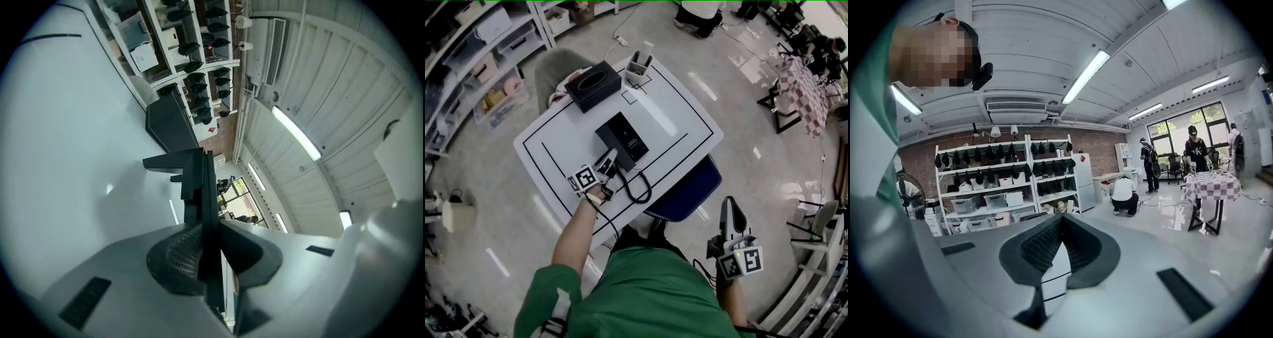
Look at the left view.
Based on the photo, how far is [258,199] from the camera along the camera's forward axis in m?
5.056

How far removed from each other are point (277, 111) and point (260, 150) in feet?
6.818

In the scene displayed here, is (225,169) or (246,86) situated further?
(225,169)

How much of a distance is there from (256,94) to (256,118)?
951 mm

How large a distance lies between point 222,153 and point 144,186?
512.3cm

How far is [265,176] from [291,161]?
1.342m

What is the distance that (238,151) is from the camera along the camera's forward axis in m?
4.708

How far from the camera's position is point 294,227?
2.639 m

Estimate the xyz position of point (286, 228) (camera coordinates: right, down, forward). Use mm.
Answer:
(2886, 2230, 2948)

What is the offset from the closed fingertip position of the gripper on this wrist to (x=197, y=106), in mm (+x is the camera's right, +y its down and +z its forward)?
(-247, -1229, 1519)

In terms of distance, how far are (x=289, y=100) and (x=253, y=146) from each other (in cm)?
237.5

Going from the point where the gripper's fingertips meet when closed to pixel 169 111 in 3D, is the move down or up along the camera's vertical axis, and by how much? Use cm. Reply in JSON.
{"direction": "up", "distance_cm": 19.3}

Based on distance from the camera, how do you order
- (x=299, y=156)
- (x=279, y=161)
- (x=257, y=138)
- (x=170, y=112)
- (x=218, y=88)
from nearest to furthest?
(x=170, y=112) → (x=218, y=88) → (x=299, y=156) → (x=279, y=161) → (x=257, y=138)

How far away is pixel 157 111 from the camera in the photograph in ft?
0.695

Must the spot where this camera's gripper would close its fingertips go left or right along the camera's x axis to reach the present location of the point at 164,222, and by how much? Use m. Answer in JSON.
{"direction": "left", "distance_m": 0.081}

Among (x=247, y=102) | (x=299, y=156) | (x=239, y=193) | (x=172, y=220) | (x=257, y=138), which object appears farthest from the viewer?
(x=239, y=193)

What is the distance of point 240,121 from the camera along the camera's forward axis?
3.179m

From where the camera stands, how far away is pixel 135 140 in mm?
144

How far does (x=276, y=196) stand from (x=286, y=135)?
7.256 ft

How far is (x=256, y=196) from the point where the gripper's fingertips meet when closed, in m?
5.773

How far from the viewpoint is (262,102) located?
215.0 centimetres

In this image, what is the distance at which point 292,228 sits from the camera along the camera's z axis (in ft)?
8.792

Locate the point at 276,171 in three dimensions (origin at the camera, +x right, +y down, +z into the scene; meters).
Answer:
(2.272, 0.046, 3.130)

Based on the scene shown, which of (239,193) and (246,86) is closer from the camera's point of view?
(246,86)

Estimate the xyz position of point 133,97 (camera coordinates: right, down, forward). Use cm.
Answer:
(-18.7, -17.7, 17.0)

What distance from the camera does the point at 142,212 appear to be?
4.05 inches
